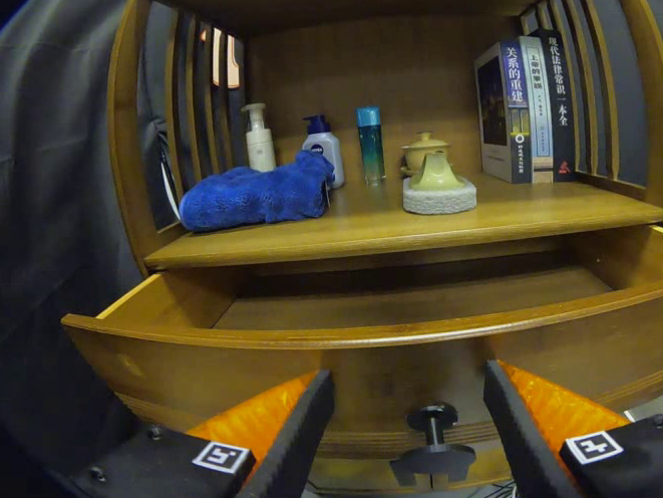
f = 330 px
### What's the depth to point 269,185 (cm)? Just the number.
33.8

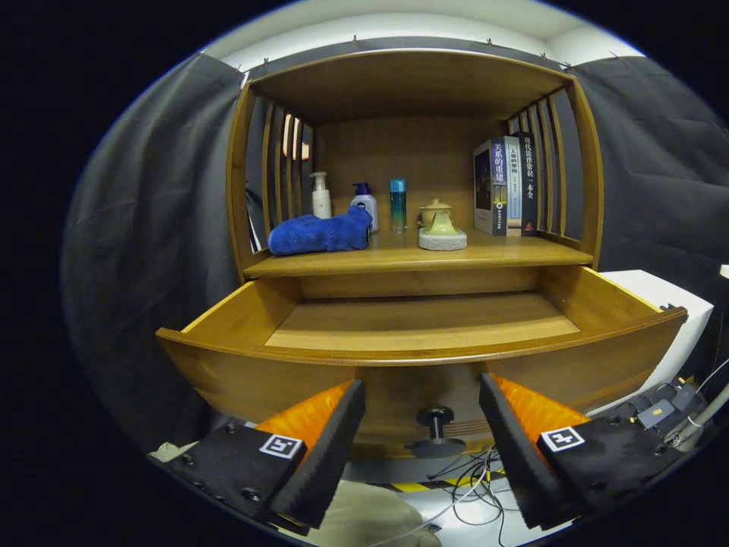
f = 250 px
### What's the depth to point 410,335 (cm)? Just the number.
35.9

